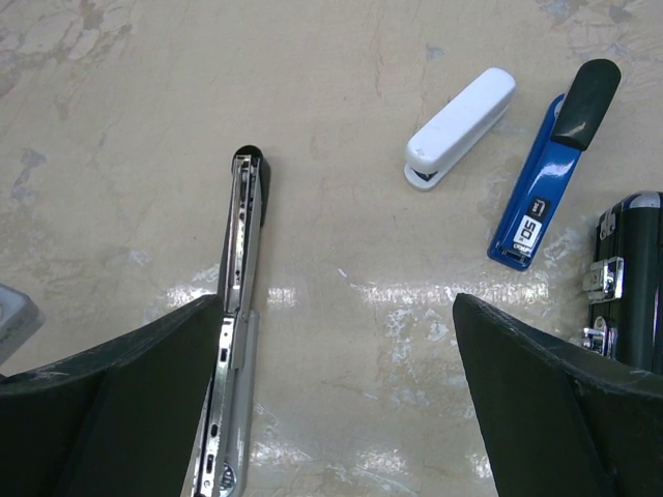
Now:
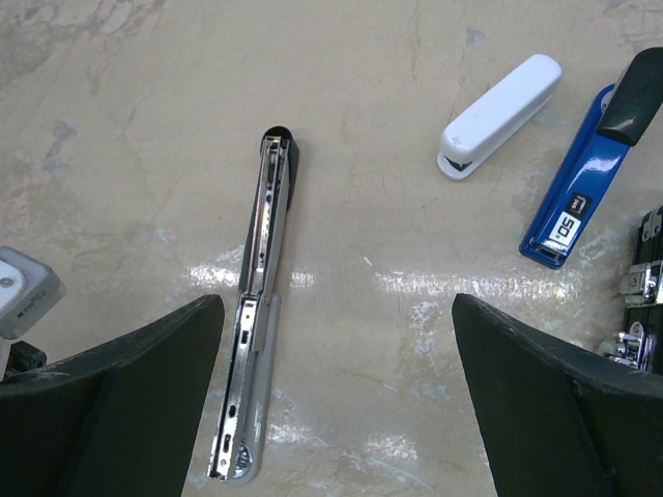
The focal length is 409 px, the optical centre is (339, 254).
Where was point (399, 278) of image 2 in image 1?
[373, 287]
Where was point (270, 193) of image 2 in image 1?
[243, 210]
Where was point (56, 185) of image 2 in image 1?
[26, 213]
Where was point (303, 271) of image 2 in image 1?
[279, 286]
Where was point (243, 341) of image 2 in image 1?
[223, 358]
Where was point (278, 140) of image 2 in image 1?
[248, 158]
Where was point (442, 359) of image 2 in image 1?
[420, 365]
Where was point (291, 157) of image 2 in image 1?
[262, 175]
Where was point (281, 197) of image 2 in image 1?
[254, 214]
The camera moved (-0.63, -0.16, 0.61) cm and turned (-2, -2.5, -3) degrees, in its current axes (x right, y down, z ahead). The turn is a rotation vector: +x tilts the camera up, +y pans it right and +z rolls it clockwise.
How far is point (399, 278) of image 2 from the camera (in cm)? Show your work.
Match in image 1: (373, 287)
Lens distortion: small
Corrected for the turn = (373, 287) rotated by (2, 2.5, 3) degrees = (390, 275)
Disparity in x = 390 - 399 = -9 px, too small to triangulate
Estimated depth ≈ 32.3 cm
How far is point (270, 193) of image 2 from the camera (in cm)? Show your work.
Match in image 1: (243, 210)
Lens distortion: small
Corrected for the turn = (243, 210) rotated by (2, 2.5, 3) degrees = (264, 191)
Disparity in x = 264 - 270 = -6 px, too small to triangulate
Estimated depth ≈ 33.0 cm
